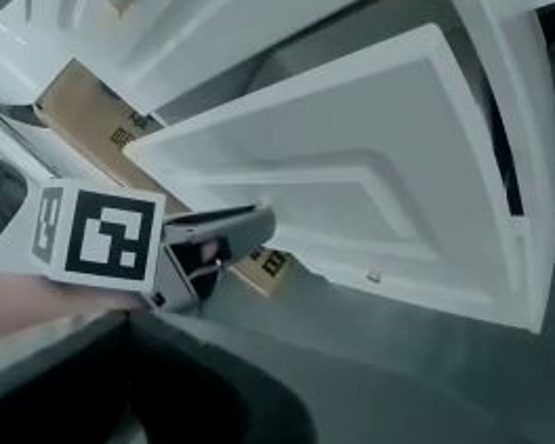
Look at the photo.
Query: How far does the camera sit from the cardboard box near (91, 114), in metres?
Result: 0.434 metres
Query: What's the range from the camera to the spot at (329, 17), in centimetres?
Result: 18.6 centimetres
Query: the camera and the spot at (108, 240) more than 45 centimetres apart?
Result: No
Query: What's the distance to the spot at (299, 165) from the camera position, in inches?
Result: 8.8 inches
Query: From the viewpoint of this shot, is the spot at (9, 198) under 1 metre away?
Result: Yes
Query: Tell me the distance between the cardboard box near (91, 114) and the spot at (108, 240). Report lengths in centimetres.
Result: 36.2 centimetres
